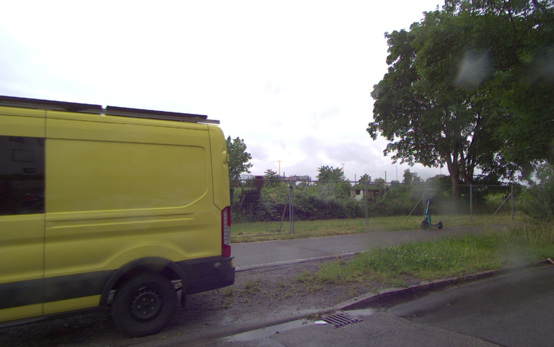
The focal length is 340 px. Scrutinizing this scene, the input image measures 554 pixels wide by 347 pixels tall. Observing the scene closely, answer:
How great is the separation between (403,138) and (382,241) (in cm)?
2732

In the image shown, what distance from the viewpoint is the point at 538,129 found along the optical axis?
37.3 ft

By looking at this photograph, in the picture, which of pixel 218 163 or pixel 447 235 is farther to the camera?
pixel 447 235

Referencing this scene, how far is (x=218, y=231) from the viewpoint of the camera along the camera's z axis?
4329mm

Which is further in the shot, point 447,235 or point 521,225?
point 521,225

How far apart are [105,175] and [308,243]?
644cm

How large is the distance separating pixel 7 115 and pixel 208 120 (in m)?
2.00

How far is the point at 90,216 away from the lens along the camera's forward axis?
143 inches

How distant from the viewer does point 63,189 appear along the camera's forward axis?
140 inches

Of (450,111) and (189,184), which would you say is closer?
(189,184)

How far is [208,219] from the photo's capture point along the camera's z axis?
14.1ft

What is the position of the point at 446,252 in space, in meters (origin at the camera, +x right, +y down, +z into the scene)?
(3.79, 1.71, 7.55)

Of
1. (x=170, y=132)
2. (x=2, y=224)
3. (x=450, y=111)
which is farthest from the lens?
(x=450, y=111)

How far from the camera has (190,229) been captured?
4176 millimetres

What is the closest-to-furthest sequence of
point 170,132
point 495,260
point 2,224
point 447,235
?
point 2,224 < point 170,132 < point 495,260 < point 447,235

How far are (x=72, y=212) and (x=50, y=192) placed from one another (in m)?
0.28

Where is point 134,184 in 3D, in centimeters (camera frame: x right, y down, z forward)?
(-159, 12, 387)

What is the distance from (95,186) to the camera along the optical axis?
3.68m

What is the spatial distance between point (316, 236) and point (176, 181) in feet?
23.6

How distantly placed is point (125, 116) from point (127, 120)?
54 mm

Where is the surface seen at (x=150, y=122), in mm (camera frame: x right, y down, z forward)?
(-1454, -560, 4014)

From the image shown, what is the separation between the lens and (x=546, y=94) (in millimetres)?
10701

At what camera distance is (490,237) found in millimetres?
9695
